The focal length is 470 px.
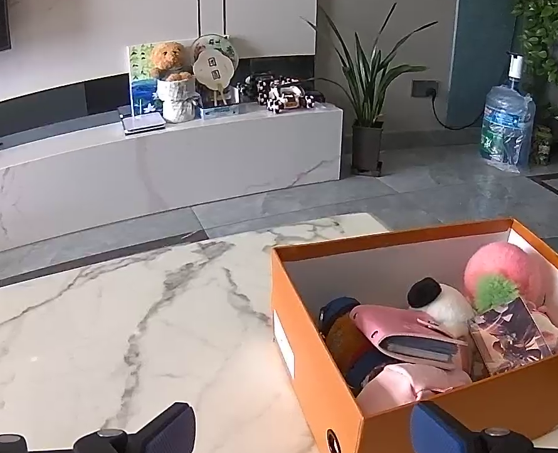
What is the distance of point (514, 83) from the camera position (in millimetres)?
2037

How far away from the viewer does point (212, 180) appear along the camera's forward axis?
169.7 cm

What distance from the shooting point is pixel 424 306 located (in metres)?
0.41

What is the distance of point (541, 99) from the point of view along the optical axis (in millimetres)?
2201

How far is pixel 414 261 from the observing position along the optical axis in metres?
0.48

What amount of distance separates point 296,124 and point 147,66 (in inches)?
23.66

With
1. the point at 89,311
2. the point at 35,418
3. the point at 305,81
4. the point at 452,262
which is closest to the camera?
the point at 35,418

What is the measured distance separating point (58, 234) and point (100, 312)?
1.17m

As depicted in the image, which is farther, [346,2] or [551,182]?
[551,182]

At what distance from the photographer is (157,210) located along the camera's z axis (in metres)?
1.66

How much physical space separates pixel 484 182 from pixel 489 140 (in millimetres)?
342

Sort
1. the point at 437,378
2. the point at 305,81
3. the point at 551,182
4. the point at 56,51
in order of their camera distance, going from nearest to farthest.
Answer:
1. the point at 437,378
2. the point at 56,51
3. the point at 305,81
4. the point at 551,182

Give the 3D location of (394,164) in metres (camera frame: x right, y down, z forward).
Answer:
(0.524, -0.293, 2.097)

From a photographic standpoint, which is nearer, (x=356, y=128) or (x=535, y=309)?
(x=535, y=309)

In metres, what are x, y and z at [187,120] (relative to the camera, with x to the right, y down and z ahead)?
(-0.330, -0.390, 1.657)

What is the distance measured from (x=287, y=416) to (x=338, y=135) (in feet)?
5.02

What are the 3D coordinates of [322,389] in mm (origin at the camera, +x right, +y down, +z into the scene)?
(31, 118, 326)

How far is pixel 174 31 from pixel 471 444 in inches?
70.91

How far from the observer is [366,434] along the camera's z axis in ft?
0.86

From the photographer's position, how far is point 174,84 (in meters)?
1.58

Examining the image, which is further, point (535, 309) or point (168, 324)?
point (168, 324)

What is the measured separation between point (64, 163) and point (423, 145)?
1703 mm

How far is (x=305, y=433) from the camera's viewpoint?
1.241 feet
